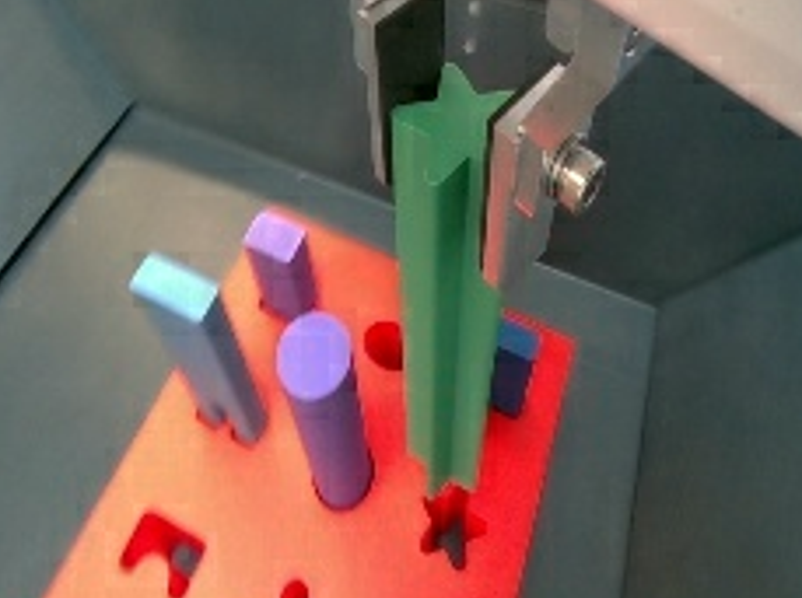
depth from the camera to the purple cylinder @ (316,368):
23 centimetres
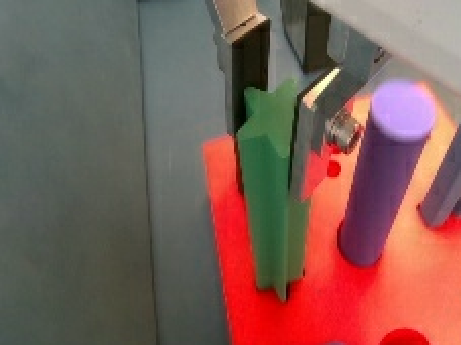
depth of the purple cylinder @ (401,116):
16 centimetres
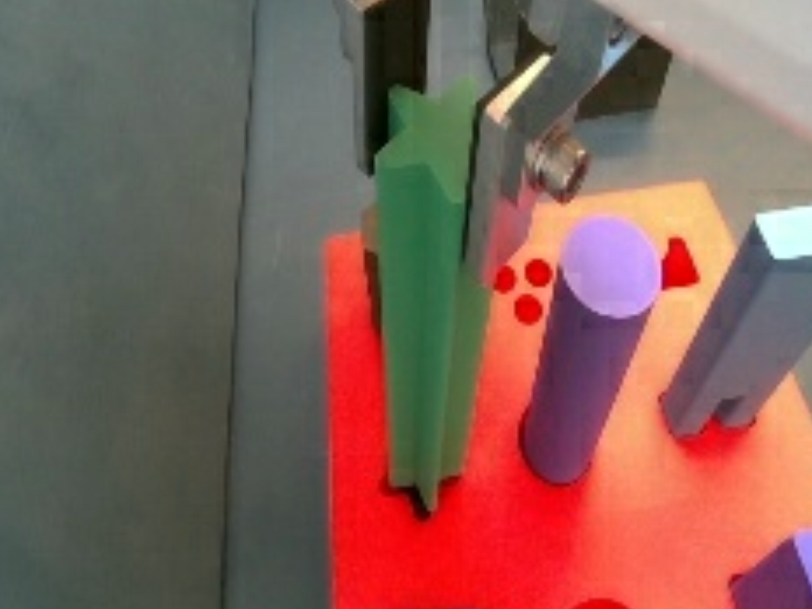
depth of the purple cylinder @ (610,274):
18 centimetres
